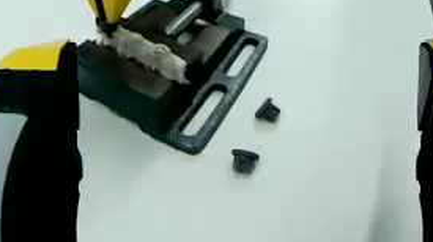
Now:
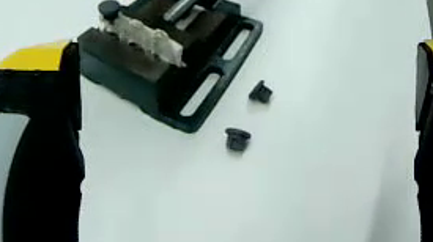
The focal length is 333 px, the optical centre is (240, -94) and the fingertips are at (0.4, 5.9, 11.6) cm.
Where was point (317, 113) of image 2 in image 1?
[325, 132]
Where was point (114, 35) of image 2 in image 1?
[111, 49]
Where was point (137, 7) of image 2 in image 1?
[136, 19]
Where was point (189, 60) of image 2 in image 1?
[192, 77]
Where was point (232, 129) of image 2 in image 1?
[238, 150]
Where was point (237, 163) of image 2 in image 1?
[243, 184]
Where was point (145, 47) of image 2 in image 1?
[146, 63]
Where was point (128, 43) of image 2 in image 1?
[127, 57]
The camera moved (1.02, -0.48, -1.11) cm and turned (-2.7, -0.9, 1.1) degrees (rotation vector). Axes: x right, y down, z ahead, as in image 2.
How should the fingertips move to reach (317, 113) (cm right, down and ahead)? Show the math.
Match in image 1: (325, 132)
Lens distortion: too large to triangulate
Depth by eye ≈ 22.5 cm
Right of the camera ≈ 6.2 cm
Down from the camera ≈ 16.7 cm
From the fingertips = (right, down, depth) − fingertips = (6.2, 16.7, 22.5) − (0.4, 5.9, 11.6) = (5.8, 10.8, 10.9) cm
Between the fingers? no
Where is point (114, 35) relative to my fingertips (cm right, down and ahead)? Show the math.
Match in image 1: (111, 49)
Lens distortion: too large to triangulate
Depth by eye ≈ 23.7 cm
Right of the camera ≈ -10.1 cm
Down from the camera ≈ 10.3 cm
From the fingertips = (right, down, depth) − fingertips = (-10.1, 10.3, 23.7) − (0.4, 5.9, 11.6) = (-10.5, 4.4, 12.1) cm
Between the fingers? no
